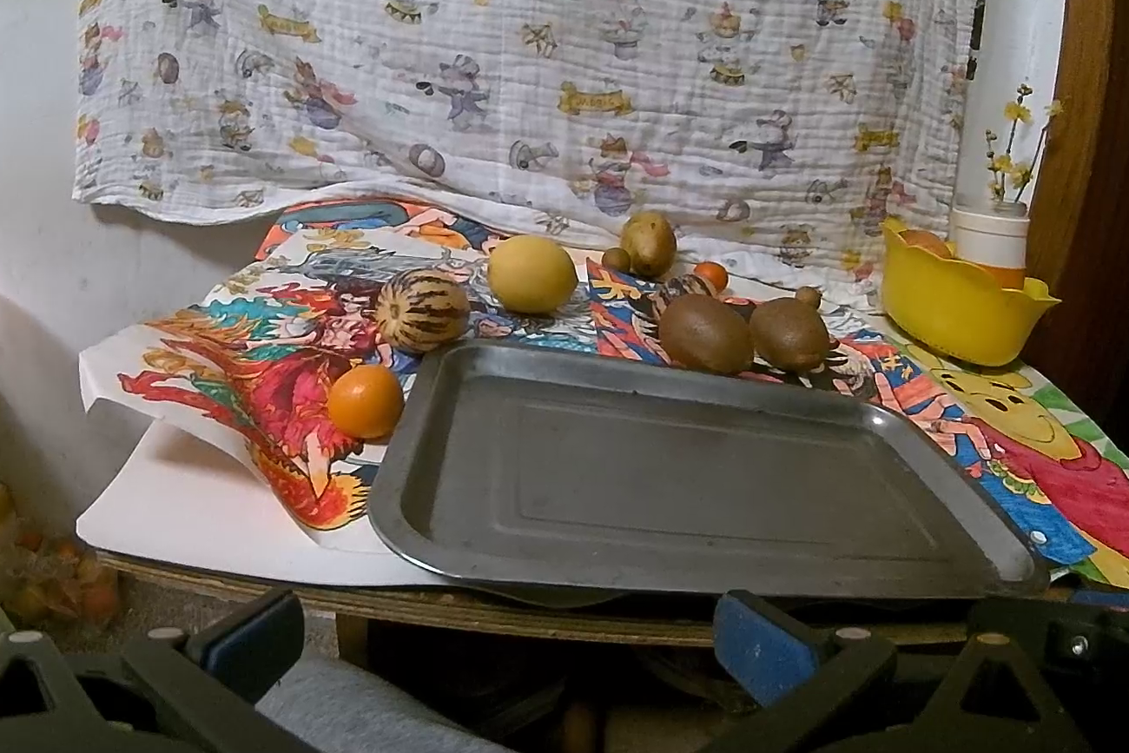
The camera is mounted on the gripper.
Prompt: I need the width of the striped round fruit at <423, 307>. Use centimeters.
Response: Close to 5.4 centimeters.

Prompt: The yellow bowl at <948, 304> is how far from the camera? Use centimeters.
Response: About 49.4 centimeters.

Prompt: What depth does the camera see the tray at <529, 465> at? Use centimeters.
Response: About 28.7 centimeters from the camera.

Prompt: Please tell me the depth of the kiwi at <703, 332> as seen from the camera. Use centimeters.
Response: It's about 38.2 centimeters away.

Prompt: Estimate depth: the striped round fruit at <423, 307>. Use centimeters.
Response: Maybe 34.1 centimeters.

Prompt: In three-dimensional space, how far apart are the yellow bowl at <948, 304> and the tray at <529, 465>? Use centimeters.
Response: About 47.4 centimeters, straight-line.

